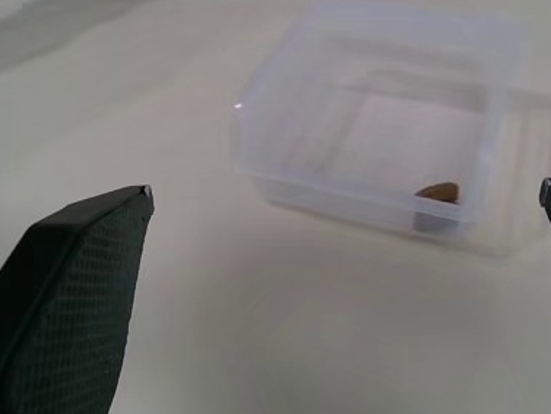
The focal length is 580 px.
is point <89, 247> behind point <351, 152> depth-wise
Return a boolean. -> False
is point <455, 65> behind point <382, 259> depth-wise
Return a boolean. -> True
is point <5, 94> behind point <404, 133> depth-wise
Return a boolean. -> True
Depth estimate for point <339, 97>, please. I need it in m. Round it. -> I'd estimate 0.29 meters.
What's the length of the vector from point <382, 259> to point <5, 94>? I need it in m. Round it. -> Estimated: 0.24 meters.
